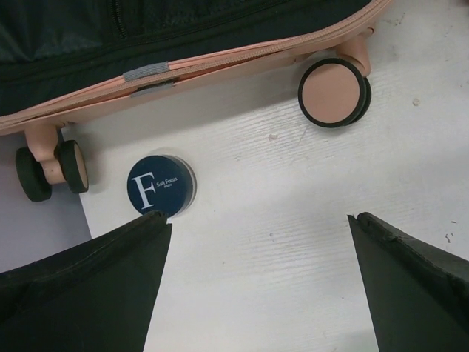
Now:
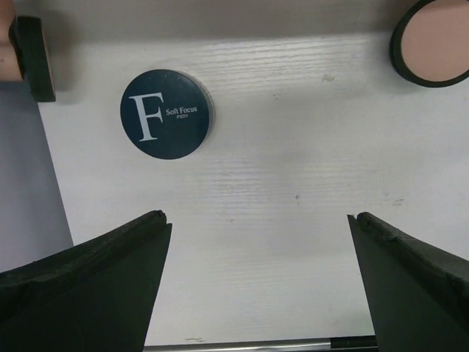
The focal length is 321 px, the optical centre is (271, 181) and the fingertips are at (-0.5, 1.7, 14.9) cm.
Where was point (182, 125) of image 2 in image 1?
[169, 192]
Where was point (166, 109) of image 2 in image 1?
[156, 182]
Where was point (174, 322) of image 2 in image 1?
out of view
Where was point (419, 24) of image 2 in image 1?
[311, 86]
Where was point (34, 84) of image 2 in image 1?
[70, 182]
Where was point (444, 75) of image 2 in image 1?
[341, 116]
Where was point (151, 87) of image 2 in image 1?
[145, 169]
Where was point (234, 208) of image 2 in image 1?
[221, 252]
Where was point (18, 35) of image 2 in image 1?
[61, 153]
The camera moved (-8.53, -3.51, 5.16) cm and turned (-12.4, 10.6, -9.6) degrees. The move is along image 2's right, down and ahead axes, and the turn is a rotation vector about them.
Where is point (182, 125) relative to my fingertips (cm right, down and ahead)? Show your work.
Same point in image 1: (169, 192)
Lens distortion: small
Corrected for the turn = (169, 192) rotated by (12.4, -10.6, 9.6) degrees = (101, 95)
Parallax in x = 101 - 182 = -81 px
Pixels from centre = 101 - 271 = -170 px
Depth = (focal length * move right - pixels from centre * move ahead) / parallax = (321 * (-8.53) - (-170) * 5.16) / (-81) = (-2738.13 - (-877.2)) / (-81) = -1860.93 / (-81) = 23.0 cm
Right of the camera = (x - centre x) * depth / focal length = (182 - 271) * 23.0 / 321 = -6.4 cm
Down from the camera = (y - centre y) * depth / focal length = (125 - 181) * 23.0 / 321 = -4.0 cm
Offset = (right, down, depth) - fingertips = (-6.4, -4.0, 23.0) - (-0.5, 1.7, 14.9) = (-5.9, -5.7, 8.1) cm
If I closed now, would that point be between the fingertips? no
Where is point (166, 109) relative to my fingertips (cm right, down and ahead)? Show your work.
Same point in image 1: (156, 182)
Lens distortion: small
Corrected for the turn = (156, 182) rotated by (12.4, -10.6, 9.6) degrees = (86, 81)
Parallax in x = 86 - 166 = -80 px
Pixels from centre = 86 - 271 = -185 px
Depth = (focal length * move right - pixels from centre * move ahead) / parallax = (321 * (-8.53) - (-185) * 5.16) / (-80) = (-2738.13 - (-954.6)) / (-80) = -1783.53 / (-80) = 22.3 cm
Right of the camera = (x - centre x) * depth / focal length = (166 - 271) * 22.3 / 321 = -7.3 cm
Down from the camera = (y - centre y) * depth / focal length = (109 - 181) * 22.3 / 321 = -5.0 cm
Offset = (right, down, depth) - fingertips = (-7.3, -5.0, 22.3) - (-0.5, 1.7, 14.9) = (-6.8, -6.7, 7.4) cm
If I closed now, would that point be between the fingertips? no
